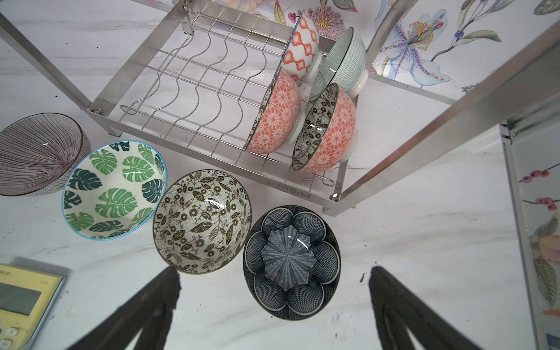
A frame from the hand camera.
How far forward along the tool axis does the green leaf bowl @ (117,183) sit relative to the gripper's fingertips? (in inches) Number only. 7.4
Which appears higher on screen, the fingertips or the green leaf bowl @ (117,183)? the green leaf bowl @ (117,183)
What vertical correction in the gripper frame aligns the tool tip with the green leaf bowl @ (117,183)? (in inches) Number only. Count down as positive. 2.5
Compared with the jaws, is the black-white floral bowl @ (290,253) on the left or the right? right
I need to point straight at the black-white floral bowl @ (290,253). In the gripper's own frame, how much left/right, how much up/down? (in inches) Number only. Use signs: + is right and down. [1.1, 5.3]
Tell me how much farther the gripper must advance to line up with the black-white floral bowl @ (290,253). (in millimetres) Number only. 127
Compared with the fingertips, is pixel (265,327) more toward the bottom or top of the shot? bottom
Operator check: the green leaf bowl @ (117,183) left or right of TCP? left
